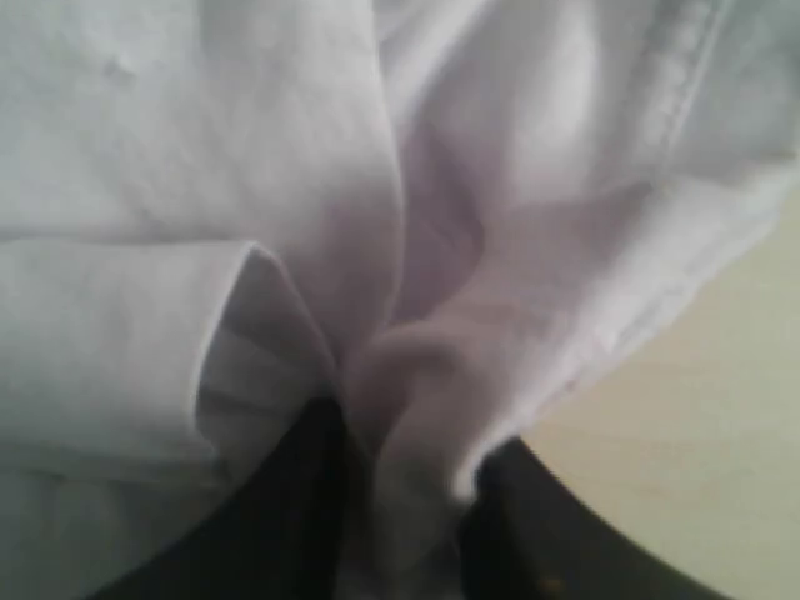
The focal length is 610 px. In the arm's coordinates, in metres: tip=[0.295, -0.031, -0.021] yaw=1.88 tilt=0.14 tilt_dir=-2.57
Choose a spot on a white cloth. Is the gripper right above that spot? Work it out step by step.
White cloth: at (249, 151)
Where the gripper would land: (395, 439)
Error right in the image ≈ -0.026 m
Error up in the image ≈ 0.054 m
Image right, in the arm's axes = (cos(yaw), sin(yaw)) = (cos(1.88), sin(1.88)) = (-0.304, 0.953)
Image up, in the arm's axes = (-sin(yaw), cos(yaw)) = (-0.953, -0.304)
Move = error right * image right + error up * image up = -0.026 * (-0.304, 0.953) + 0.054 * (-0.953, -0.304) = (-0.044, -0.041) m
Target = tip + move = (0.295, -0.031) + (-0.044, -0.041) = (0.251, -0.072) m
Distance to move = sqrt((-0.044)^2 + (-0.041)^2) = 0.060 m
Lined up (within 0.02 m)? 0.060 >= 0.02, so no
